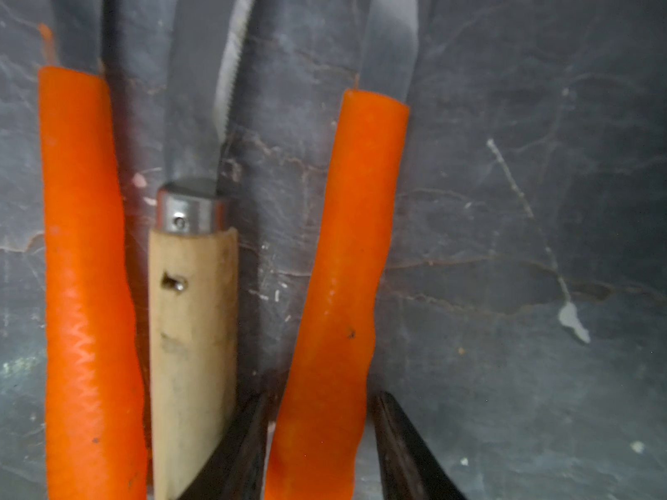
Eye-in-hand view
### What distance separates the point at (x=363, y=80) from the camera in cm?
7.0 centimeters

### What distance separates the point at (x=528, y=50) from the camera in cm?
6.8 centimeters

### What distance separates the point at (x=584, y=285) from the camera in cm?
8.4 centimeters

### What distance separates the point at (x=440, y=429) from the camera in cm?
9.9 centimeters

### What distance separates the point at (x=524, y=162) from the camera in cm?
7.5 centimeters

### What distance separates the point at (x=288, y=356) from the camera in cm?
9.2 centimeters

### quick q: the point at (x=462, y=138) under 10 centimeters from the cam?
Yes

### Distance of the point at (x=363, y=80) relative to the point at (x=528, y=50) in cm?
3.9 centimeters

